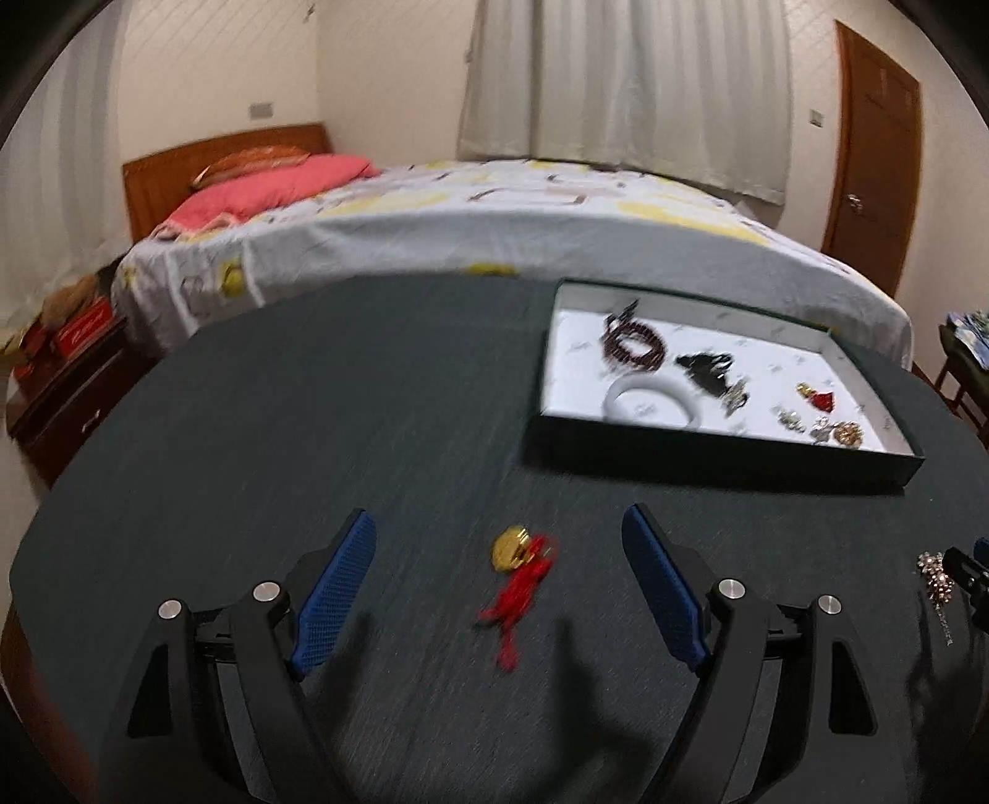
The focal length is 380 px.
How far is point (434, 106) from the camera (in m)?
1.469
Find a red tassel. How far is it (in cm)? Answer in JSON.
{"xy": [513, 601], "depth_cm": 14.6}
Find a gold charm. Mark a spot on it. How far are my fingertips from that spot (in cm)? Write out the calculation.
Where the fingertips would meet: pixel (498, 512), depth ≈ 13.1 cm
Gold charm: pixel (510, 551), depth ≈ 16.7 cm
Forward = object depth − fingertip depth = 16.7 − 13.1 = 3.6 cm
Right of the fingertips ≈ 0.5 cm
Down from the fingertips ≈ 2.9 cm
Distance = √(forward² + right² + down²) = √(3.6² + 0.5² + 2.9²) = 4.6 cm
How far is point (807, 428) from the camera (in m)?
0.233
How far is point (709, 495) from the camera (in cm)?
19.6
